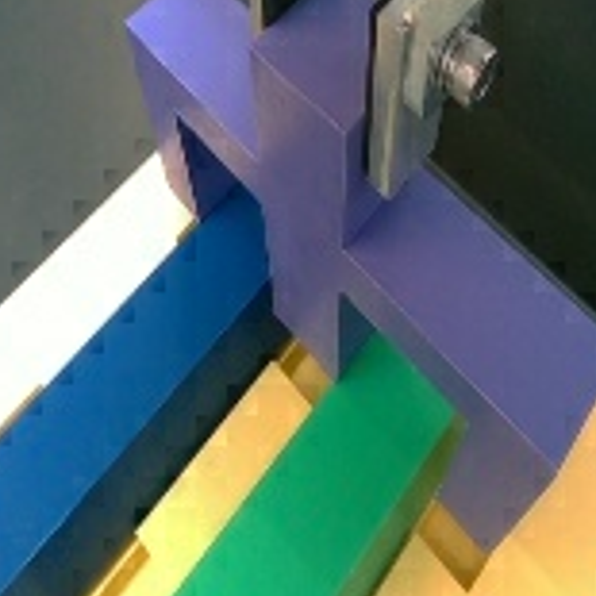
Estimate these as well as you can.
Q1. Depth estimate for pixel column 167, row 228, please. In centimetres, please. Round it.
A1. About 27 cm from the camera.

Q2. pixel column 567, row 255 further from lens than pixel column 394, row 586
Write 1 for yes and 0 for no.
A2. 1

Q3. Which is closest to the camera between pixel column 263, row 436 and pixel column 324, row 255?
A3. The nearer one is pixel column 324, row 255.

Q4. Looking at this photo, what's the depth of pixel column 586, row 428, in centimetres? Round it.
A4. 23 cm, roughly.

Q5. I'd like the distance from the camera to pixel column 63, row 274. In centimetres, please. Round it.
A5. 26 cm or so.

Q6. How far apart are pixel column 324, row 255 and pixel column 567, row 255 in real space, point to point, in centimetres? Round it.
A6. roughly 18 cm

